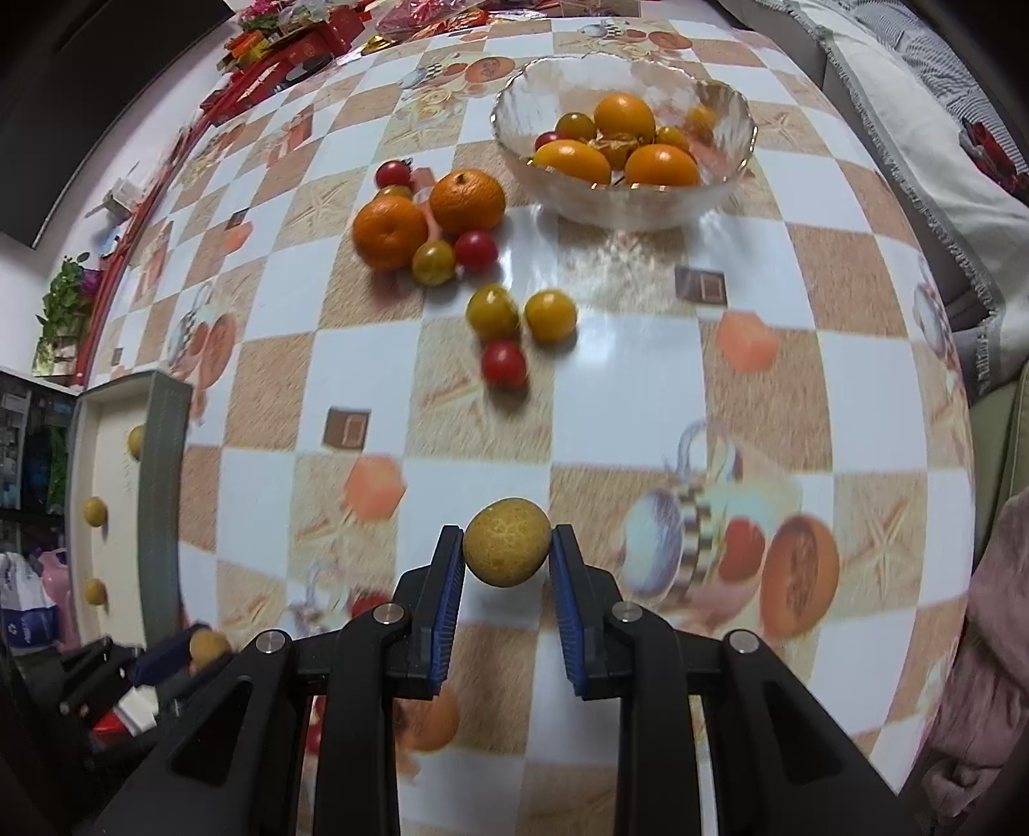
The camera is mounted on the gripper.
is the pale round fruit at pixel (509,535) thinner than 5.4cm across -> yes
